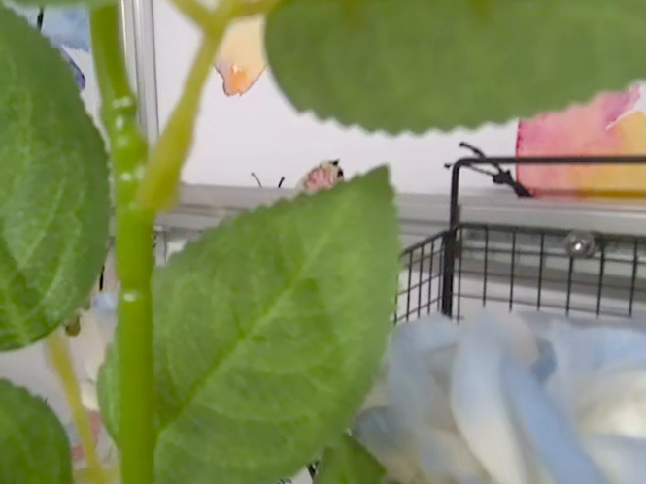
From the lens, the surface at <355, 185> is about 9.4 centimetres away.
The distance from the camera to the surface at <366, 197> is 9.3 centimetres.
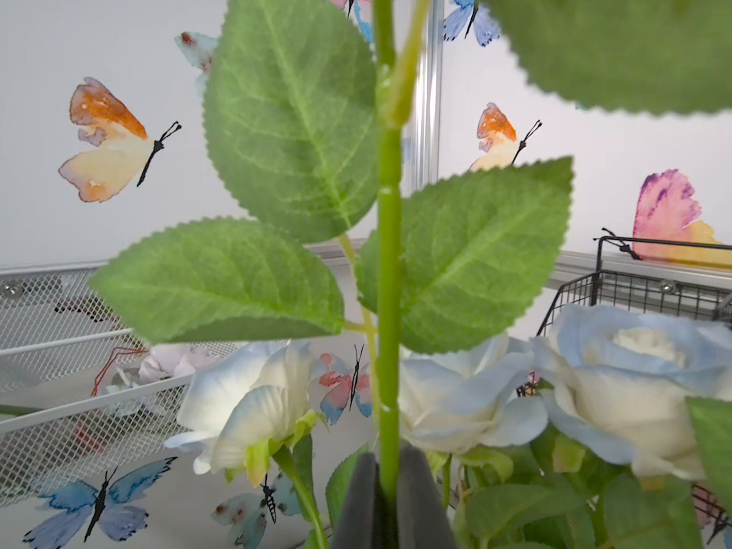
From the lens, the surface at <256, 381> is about 17.6 centimetres away.
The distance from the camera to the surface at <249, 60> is 7.5 centimetres.
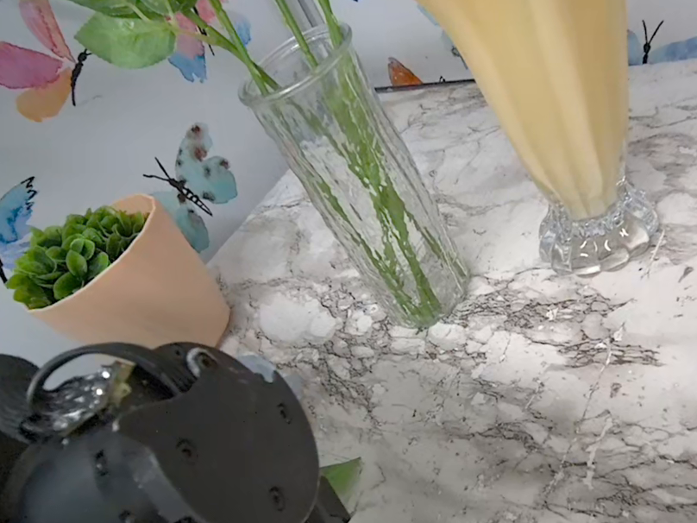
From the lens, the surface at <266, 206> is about 75.8 centimetres away.
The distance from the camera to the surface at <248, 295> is 63.7 centimetres.
